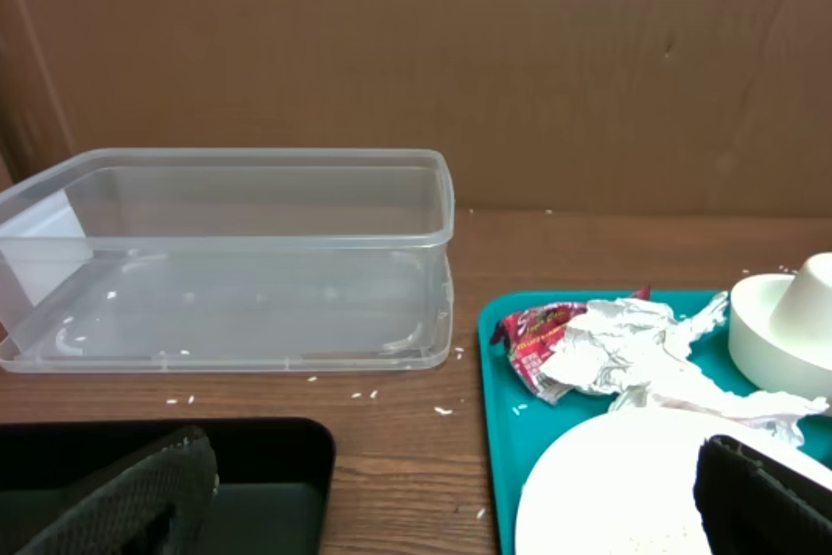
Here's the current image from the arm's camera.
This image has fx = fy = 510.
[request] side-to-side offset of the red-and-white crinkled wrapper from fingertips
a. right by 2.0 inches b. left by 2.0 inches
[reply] a
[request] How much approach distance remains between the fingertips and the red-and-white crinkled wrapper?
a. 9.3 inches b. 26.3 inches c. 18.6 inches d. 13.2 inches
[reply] a
